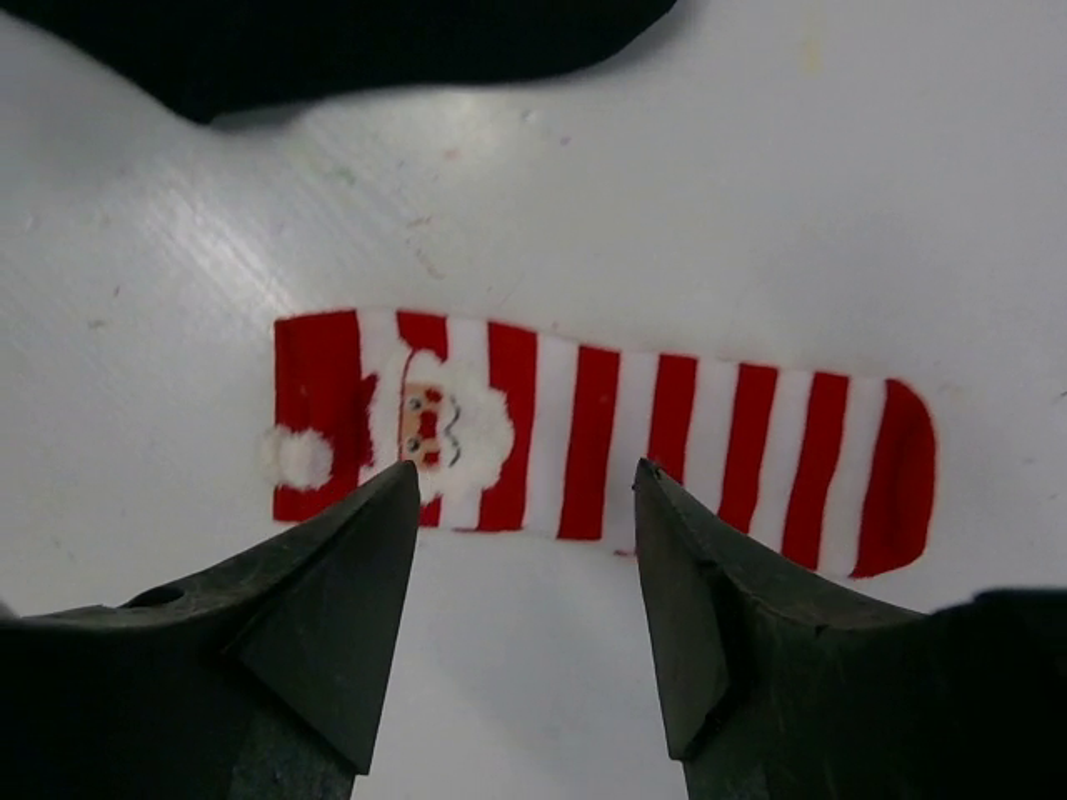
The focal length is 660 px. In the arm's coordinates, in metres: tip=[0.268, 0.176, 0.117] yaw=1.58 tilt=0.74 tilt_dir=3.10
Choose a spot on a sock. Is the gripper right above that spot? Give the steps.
Sock: pixel (524, 425)
Going straight down, the gripper lands at: (523, 412)
Error right in the image ≈ 0.000 m
Error up in the image ≈ -0.005 m
Image right, in the arm's axes = (cos(yaw), sin(yaw)) = (cos(1.58), sin(1.58)) = (-0.009, 1.000)
Image up, in the arm's axes = (-sin(yaw), cos(yaw)) = (-1.000, -0.009)
Move = error right · image right + error up · image up = 0.000 · (-0.009, 1.000) + (-0.005) · (-1.000, -0.009) = (0.005, 0.000) m
Goal = tip + move = (0.268, 0.176) + (0.005, 0.000) = (0.273, 0.176) m
Length of the move = √(0.005² + 0.000²) = 0.005 m
Lined up (within 0.02 m)? 0.005 < 0.02, so yes
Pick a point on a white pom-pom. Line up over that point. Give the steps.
White pom-pom: pixel (297, 459)
Going straight down, the gripper lands at: (523, 412)
Error right in the image ≈ -0.081 m
Error up in the image ≈ -0.015 m
Image right, in the arm's axes = (cos(yaw), sin(yaw)) = (cos(1.58), sin(1.58)) = (-0.009, 1.000)
Image up, in the arm's axes = (-sin(yaw), cos(yaw)) = (-1.000, -0.009)
Move = error right · image right + error up · image up = -0.081 · (-0.009, 1.000) + (-0.015) · (-1.000, -0.009) = (0.016, -0.081) m
Goal = tip + move = (0.268, 0.176) + (0.016, -0.081) = (0.284, 0.095) m
Length of the move = √(0.016² + (-0.081)²) = 0.083 m
Lined up before moving (within 0.02 m)? 0.083 ≥ 0.02, so no
